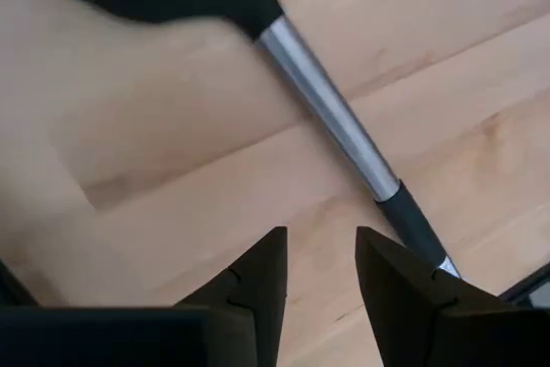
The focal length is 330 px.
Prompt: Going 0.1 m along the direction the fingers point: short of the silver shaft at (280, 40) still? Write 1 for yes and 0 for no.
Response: 0

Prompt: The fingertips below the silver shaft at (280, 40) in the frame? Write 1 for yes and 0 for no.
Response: 1

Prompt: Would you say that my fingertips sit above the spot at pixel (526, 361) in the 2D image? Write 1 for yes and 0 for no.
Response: 1

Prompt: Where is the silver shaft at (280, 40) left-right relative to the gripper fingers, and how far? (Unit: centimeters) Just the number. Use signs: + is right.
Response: -1.6

